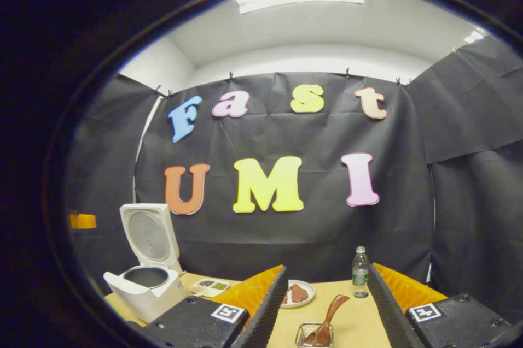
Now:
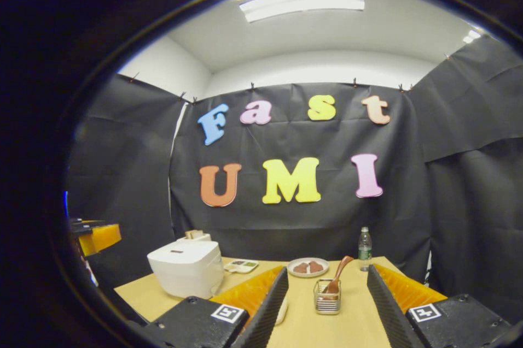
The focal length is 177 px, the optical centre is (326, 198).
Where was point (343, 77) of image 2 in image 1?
[335, 67]
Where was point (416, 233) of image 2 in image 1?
[416, 245]
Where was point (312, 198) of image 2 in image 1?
[293, 206]
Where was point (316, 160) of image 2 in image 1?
[298, 160]
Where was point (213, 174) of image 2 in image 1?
[178, 175]
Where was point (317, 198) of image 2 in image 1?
[299, 206]
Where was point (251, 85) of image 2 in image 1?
[230, 75]
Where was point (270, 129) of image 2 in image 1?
[245, 122]
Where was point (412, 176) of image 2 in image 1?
[412, 180]
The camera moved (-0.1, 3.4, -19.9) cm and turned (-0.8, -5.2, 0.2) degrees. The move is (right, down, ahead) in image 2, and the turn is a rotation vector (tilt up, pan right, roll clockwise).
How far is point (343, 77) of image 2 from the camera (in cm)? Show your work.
Match in image 1: (335, 67)
Lens distortion: too large to triangulate
Depth by eye ≈ 109.6 cm
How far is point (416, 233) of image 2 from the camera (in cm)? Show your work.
Match in image 1: (416, 245)
Lens distortion: too large to triangulate
Depth by eye ≈ 104.1 cm
